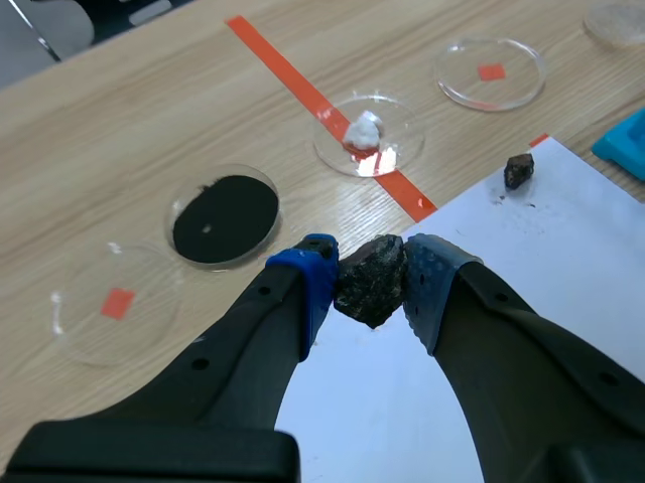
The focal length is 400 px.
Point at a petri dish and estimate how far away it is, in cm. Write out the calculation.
Pixel: (487, 74)
Edge pixels: (435, 72), (544, 77)
Apparent size = sqrt((544 - 435)**2 + (77 - 72)**2) = 109 px
Real size ~ 9.3 cm
Distance from the camera = focal length * real size / apparent size = 400 * 9.3 / 109 = 34.1 cm
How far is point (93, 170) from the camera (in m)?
0.335
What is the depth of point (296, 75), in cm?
36.9
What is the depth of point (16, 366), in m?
0.260
